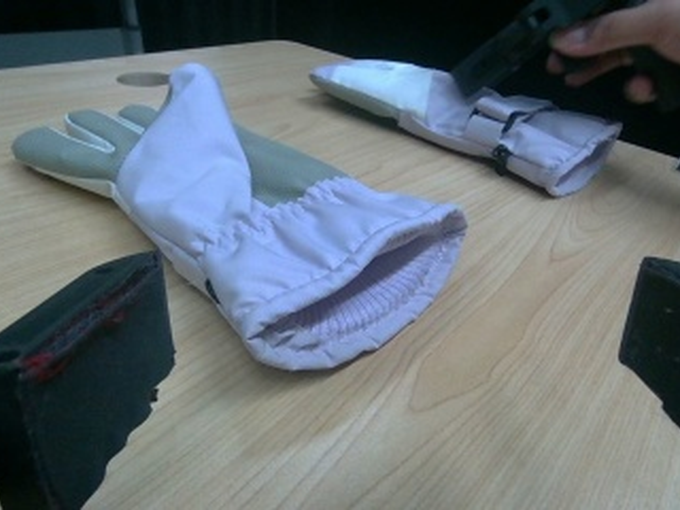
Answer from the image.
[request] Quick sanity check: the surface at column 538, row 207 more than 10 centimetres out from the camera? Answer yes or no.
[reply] yes
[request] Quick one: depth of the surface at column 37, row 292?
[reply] 19 centimetres
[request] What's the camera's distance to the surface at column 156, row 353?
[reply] 8 centimetres
